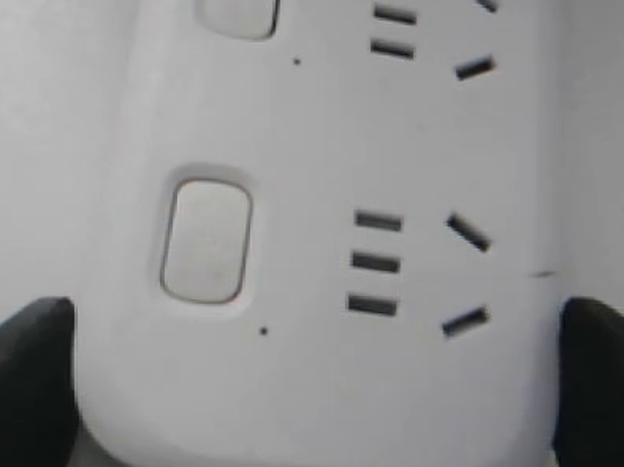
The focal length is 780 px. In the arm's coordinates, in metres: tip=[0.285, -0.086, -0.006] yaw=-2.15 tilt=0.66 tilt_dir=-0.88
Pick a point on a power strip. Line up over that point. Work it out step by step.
Power strip: at (320, 304)
Spot straight below the gripper: (323, 389)
Error right in the image ≈ -0.003 m
Error up in the image ≈ 0.012 m
Image right, in the arm's axes = (cos(yaw), sin(yaw)) = (cos(-2.15), sin(-2.15)) = (-0.547, -0.837)
Image up, in the arm's axes = (-sin(yaw), cos(yaw)) = (0.837, -0.547)
Move = error right · image right + error up · image up = -0.003 · (-0.547, -0.837) + 0.012 · (0.837, -0.547) = (0.012, -0.004) m
New position = tip + move = (0.285, -0.086) + (0.012, -0.004) = (0.297, -0.090) m
Length of the move = √(0.012² + (-0.004)²) = 0.013 m
Lined up before moving (within 0.02 m)? 0.013 < 0.02, so yes
